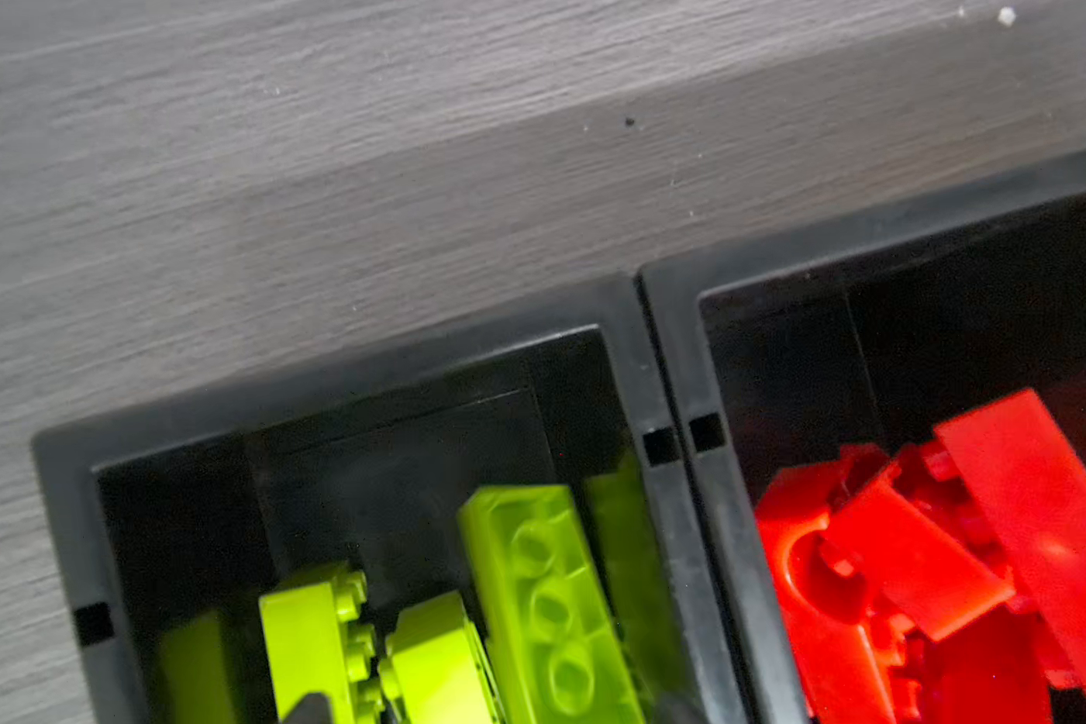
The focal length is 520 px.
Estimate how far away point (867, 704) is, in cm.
13.7
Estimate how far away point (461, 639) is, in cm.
13.0
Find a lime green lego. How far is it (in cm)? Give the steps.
Position in the image: (574, 712)
Edges: (502, 694), (623, 660)
Size in the image = sqrt((623 - 502)**2 + (694 - 660)**2) = 126 px
Actual size ~ 3.2 cm
Depth = focal length * actual size / size in the image = 520 * 3.2 / 126 = 13.2 cm
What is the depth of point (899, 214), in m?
0.111
